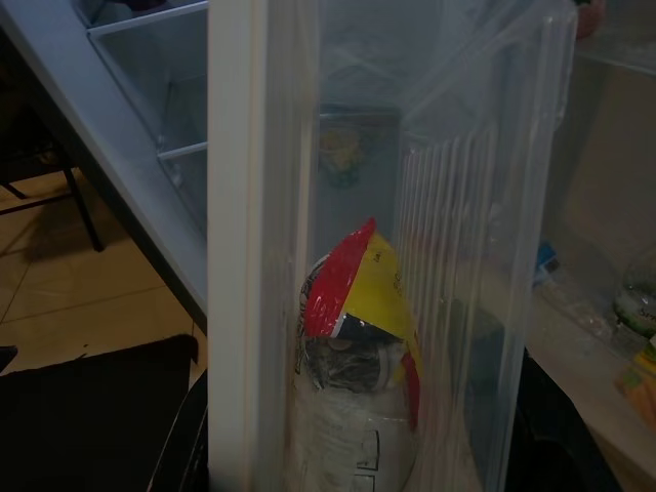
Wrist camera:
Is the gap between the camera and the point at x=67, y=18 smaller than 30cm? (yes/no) no
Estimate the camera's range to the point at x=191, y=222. 71.8cm
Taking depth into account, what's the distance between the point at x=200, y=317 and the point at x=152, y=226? 22.5cm
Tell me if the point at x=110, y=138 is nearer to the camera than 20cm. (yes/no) no
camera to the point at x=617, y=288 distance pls 51.1cm
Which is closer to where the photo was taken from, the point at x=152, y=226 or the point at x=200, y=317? the point at x=152, y=226
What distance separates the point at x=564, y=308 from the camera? 55.1cm
